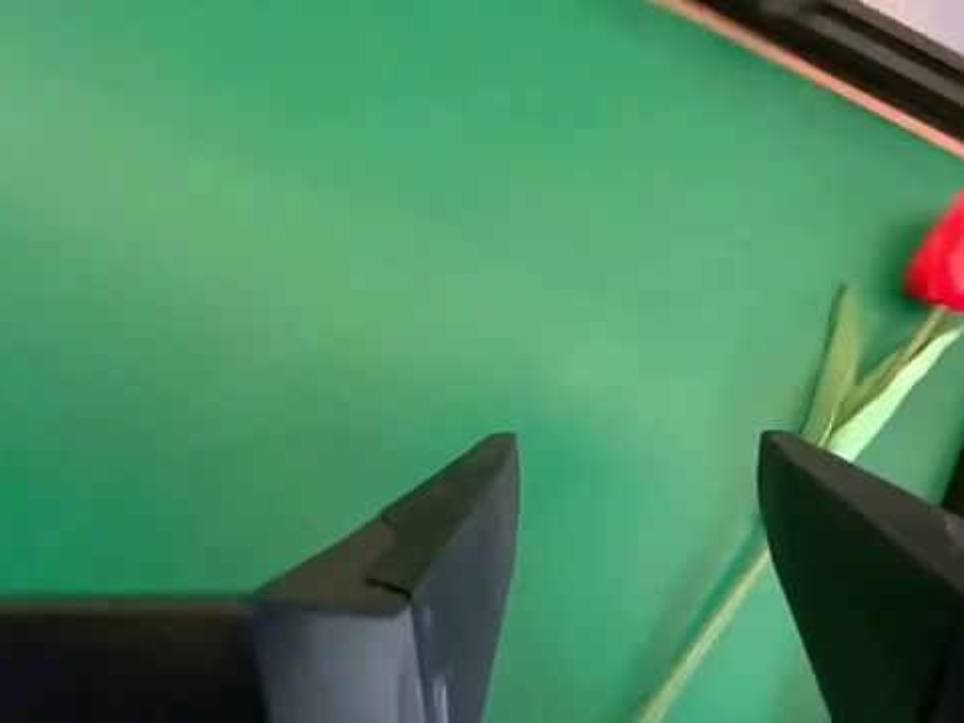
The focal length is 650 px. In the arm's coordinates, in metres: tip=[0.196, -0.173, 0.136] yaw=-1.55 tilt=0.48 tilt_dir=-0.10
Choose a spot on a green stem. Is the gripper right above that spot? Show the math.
Green stem: at (665, 691)
Spot straight below the gripper: (577, 450)
Offset right in the picture ≈ 0.035 m
Offset up in the picture ≈ -0.094 m
Picture right, in the arm's axes = (cos(yaw), sin(yaw)) = (cos(-1.55), sin(-1.55)) = (0.021, -1.000)
Picture up, in the arm's axes = (-sin(yaw), cos(yaw)) = (1.000, 0.021)
Move = offset right × picture right + offset up × picture up = 0.035 × (0.021, -1.000) + (-0.094) × (1.000, 0.021) = (-0.093, -0.037) m
Goal = tip + move = (0.196, -0.173) + (-0.093, -0.037) = (0.103, -0.210) m
Length of the move = √((-0.093)² + (-0.037)²) = 0.100 m
Lined up (within 0.02 m)? 0.100 ≥ 0.02, so no
